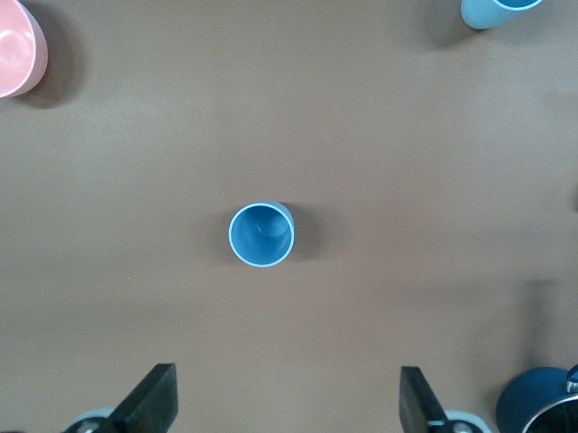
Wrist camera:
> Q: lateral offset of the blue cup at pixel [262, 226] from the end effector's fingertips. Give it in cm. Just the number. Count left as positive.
6.4
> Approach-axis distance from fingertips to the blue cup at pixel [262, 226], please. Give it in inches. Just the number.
15.6
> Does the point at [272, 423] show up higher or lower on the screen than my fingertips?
lower
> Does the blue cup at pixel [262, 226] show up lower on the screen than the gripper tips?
no
